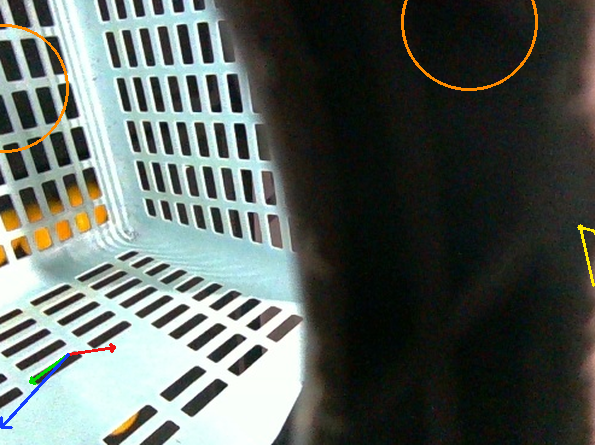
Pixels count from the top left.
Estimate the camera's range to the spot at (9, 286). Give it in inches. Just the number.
11.9
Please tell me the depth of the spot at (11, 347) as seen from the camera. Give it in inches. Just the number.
10.3
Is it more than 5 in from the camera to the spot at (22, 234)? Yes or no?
Yes.
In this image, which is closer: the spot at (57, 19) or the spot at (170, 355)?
spot at (170, 355)
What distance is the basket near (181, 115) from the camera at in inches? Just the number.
11.7
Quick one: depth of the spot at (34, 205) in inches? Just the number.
12.1
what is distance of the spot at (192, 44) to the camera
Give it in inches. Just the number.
10.8
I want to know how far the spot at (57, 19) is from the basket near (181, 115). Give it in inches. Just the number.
3.7
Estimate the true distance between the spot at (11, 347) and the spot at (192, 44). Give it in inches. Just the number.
7.5
